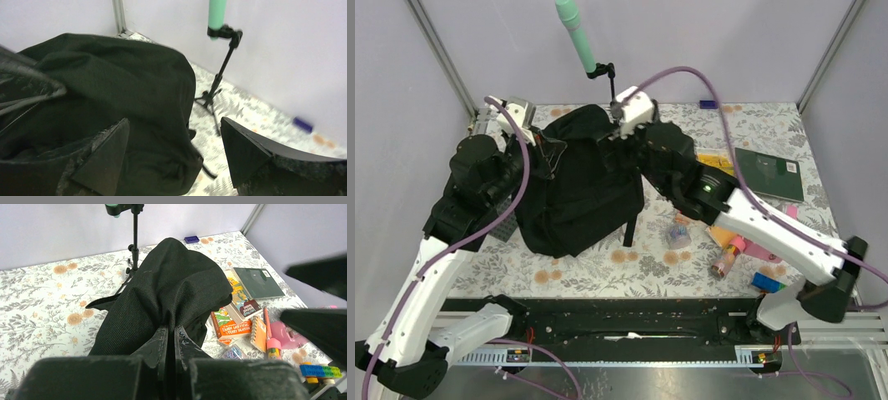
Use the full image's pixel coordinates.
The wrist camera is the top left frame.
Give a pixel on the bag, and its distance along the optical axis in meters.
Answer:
[114, 81], 0.156 meters

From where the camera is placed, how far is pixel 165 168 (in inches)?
11.55

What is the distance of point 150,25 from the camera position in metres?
0.74

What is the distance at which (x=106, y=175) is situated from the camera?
100 millimetres

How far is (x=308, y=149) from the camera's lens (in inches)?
23.12

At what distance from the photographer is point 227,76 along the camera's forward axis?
694 millimetres

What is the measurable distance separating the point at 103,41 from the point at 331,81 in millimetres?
601

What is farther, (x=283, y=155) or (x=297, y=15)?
(x=297, y=15)

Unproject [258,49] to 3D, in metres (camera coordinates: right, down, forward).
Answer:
(0.258, -0.159, 0.548)

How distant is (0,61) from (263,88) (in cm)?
68.4

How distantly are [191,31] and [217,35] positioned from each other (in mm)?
277

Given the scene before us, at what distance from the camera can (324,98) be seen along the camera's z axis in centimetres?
53.8

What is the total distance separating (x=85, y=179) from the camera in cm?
7.9

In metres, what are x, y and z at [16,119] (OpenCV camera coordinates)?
(-0.136, 0.017, 0.150)

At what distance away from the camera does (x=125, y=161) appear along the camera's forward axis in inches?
10.96

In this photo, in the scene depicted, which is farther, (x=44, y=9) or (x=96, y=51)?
(x=44, y=9)

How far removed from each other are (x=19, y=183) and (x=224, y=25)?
0.41m

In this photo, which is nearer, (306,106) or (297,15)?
(297,15)
